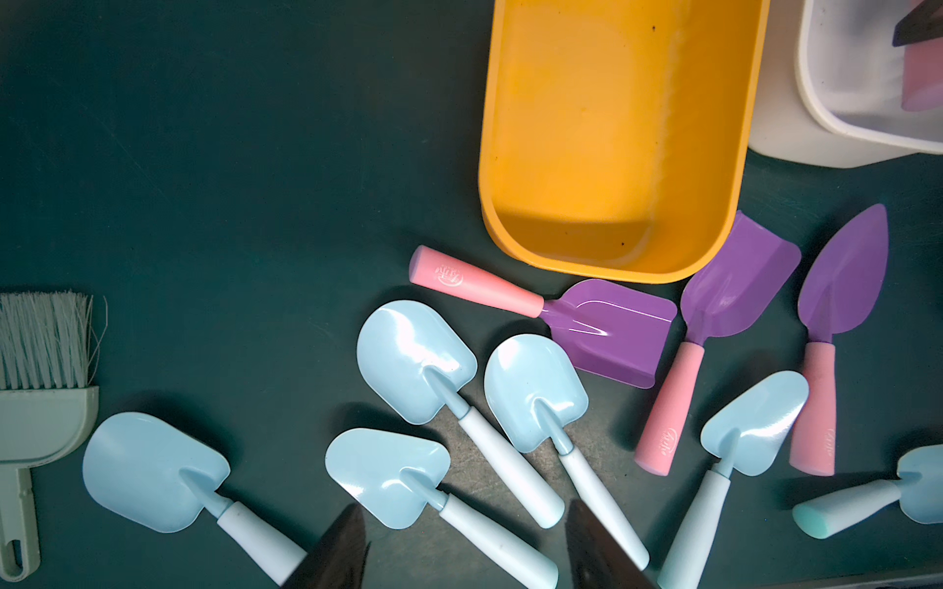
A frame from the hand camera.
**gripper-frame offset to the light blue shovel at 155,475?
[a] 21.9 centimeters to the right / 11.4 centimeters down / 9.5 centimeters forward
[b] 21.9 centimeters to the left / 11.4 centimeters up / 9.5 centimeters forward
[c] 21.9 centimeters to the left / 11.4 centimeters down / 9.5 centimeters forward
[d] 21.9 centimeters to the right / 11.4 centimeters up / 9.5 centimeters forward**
c

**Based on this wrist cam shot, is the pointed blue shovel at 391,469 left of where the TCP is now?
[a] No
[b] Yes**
b

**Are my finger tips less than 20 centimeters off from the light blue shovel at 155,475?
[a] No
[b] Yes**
a

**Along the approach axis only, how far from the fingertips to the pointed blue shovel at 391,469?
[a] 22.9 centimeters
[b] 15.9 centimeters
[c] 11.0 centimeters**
c

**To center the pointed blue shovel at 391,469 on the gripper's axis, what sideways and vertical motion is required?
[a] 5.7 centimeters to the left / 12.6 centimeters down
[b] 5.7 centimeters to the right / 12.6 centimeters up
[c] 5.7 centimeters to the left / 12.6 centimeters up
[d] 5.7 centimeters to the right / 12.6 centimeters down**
a

